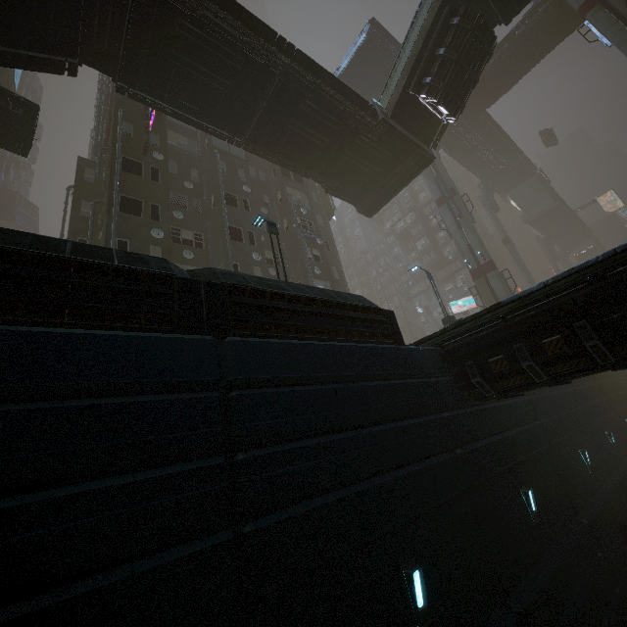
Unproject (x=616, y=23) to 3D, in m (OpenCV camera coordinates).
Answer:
(22.37, -21.43, 23.12)

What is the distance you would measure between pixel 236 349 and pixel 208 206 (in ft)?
64.3

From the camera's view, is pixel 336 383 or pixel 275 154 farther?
pixel 275 154

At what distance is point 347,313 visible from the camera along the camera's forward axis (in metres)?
8.46

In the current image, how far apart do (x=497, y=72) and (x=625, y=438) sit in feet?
116

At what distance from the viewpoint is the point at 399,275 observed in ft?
197

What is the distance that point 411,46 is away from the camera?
17.6m

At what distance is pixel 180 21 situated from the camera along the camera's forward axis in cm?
1241

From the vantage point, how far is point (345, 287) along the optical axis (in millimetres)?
27672

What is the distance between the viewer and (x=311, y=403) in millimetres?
5832

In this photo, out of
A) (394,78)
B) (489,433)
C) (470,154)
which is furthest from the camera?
(470,154)

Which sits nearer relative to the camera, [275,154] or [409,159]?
[275,154]

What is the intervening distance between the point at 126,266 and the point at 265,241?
19248mm

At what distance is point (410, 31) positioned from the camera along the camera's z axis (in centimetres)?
1767

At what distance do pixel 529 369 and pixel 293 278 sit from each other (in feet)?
58.2

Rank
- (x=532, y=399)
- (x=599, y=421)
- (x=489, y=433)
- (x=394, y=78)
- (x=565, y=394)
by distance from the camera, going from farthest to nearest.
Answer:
(x=394, y=78) → (x=599, y=421) → (x=565, y=394) → (x=532, y=399) → (x=489, y=433)

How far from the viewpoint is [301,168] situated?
20.1 metres

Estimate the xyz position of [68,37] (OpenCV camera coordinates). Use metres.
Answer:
(-9.56, -10.75, 12.22)

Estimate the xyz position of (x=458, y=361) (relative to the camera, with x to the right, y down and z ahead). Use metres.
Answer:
(4.29, 1.43, 9.24)

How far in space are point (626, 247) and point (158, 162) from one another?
21949mm

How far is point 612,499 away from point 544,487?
5470 millimetres

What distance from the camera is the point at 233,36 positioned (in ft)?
43.3

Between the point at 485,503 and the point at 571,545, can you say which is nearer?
the point at 485,503
